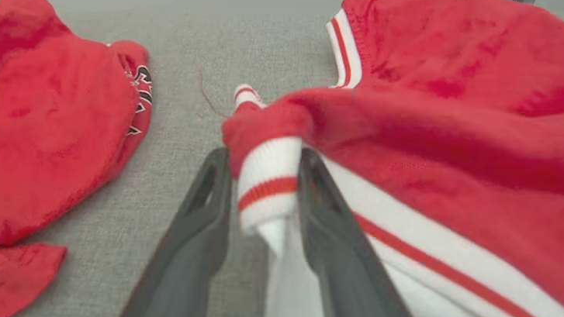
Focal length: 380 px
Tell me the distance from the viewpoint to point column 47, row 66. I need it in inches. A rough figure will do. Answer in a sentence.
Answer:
The camera is separated from point column 47, row 66 by 10 in.
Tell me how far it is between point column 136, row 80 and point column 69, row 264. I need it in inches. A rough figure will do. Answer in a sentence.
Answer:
The distance of point column 136, row 80 from point column 69, row 264 is about 5 in.
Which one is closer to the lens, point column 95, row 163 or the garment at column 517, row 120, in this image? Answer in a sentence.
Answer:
Looking at point column 95, row 163 and the garment at column 517, row 120, the camera sits closer to the garment at column 517, row 120.
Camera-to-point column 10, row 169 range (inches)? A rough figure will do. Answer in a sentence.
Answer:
The z-distance from the camera to point column 10, row 169 is 7 in.
